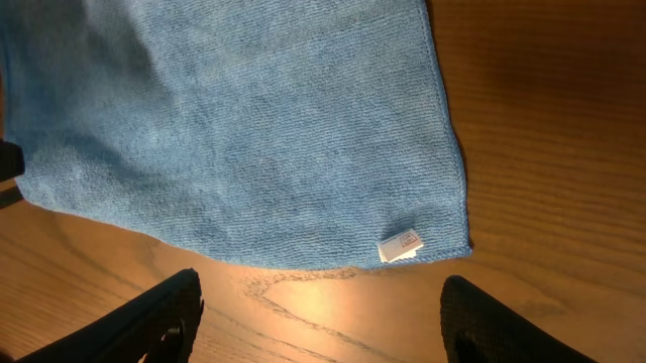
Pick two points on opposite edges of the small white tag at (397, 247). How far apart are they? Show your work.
True span ≈ 2.6 cm
Edges: (379, 255), (420, 239)
Span in the image = √((420 - 379)² + (255 - 239)²) = 44 px
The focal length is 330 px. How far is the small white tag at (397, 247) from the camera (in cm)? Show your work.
Distance = focal length · true span / span in the image = 330 · 2.6 / 44 = 19.5 cm
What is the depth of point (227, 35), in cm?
20.5
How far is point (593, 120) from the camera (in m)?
0.162
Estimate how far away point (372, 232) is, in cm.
20.0
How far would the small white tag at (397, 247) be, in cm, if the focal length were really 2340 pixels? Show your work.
Distance = focal length · true span / span in the image = 2340 · 2.6 / 44 = 138.3 cm
